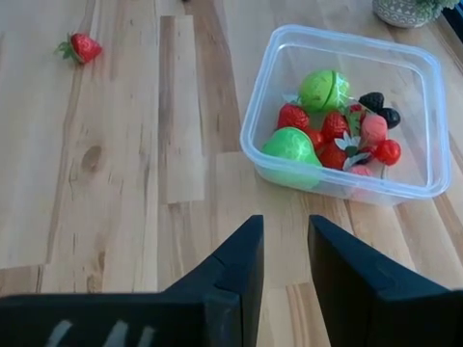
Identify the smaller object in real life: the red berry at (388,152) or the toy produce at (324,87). red berry
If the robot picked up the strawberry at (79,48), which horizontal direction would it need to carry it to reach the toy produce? right
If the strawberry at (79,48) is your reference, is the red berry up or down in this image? down
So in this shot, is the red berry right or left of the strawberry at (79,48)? right
